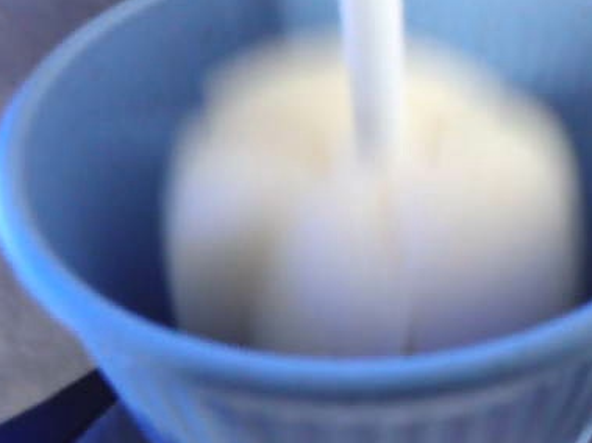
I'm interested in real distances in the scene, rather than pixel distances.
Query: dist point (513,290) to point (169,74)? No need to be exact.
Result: 6 cm
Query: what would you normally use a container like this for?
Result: it's normally used for holding things.
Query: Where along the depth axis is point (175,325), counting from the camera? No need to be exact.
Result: 11 cm
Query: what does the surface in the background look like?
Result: it's a plain, blurry greyish surface.
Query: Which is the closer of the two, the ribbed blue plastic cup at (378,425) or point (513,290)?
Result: The ribbed blue plastic cup at (378,425)
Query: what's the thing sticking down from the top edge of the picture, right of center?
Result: it's a blurry, pale, narrow stick-like thing.
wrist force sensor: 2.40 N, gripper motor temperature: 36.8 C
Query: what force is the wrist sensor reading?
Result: the wrist force sensor reads 2.40 N.
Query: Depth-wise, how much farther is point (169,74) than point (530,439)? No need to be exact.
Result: 4 cm
